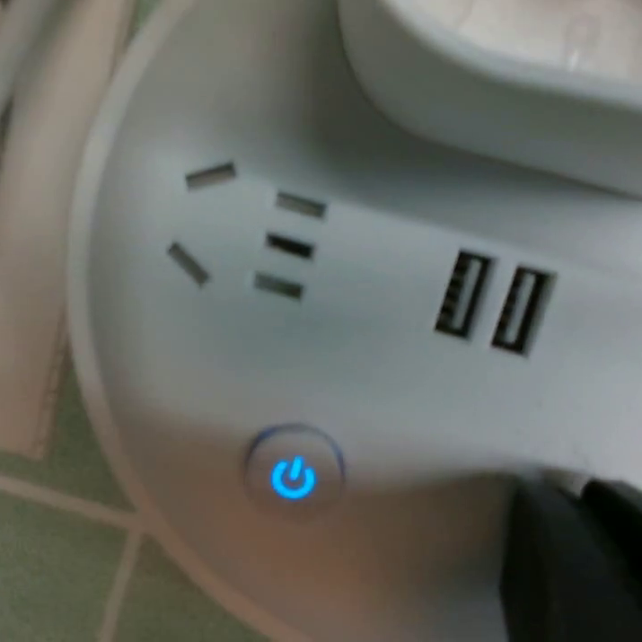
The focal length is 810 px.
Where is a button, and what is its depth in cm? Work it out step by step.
Position in the image: (294, 463)
Opposite edges: (245, 470), (344, 470)
Apparent size = 344 - 245 = 99 px
Physical size: about 1.6 cm
Distance = focal length * physical size / apparent size = 810 * 1.6 / 99 = 13.1 cm
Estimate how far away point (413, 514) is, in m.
0.129
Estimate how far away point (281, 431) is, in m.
0.127
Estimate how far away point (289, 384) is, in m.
0.127
